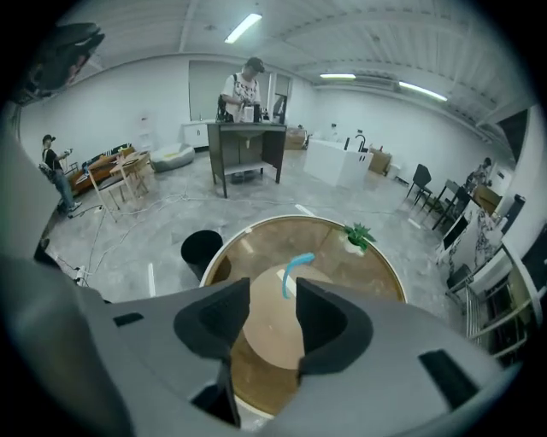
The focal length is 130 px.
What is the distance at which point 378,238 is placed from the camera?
1033 mm

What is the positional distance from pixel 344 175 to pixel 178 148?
3.217 metres

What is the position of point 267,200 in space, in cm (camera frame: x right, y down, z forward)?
(-4.5, -17.6, 136.2)

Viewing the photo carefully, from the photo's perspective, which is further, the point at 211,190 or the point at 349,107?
the point at 349,107

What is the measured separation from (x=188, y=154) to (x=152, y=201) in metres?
1.396

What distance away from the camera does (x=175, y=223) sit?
3.223ft

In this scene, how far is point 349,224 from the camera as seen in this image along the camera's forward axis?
1164mm

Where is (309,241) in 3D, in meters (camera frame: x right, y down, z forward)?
(0.152, 0.103, 0.503)

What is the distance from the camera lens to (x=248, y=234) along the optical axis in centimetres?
42.0

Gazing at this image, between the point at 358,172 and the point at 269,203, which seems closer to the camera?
the point at 269,203

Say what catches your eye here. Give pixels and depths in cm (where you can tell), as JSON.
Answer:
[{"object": "person", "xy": [243, 86]}, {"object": "bin", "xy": [202, 250], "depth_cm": 70.7}, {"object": "blue strip", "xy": [291, 262]}]

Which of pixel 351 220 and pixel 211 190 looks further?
pixel 211 190

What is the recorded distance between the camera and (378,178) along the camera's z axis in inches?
102.65

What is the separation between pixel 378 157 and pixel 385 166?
1.209 feet

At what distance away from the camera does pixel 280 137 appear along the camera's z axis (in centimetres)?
134.3

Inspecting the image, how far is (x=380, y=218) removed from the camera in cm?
128.5

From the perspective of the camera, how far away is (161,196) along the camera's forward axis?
4.191 ft

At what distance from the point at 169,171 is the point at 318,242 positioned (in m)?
2.615
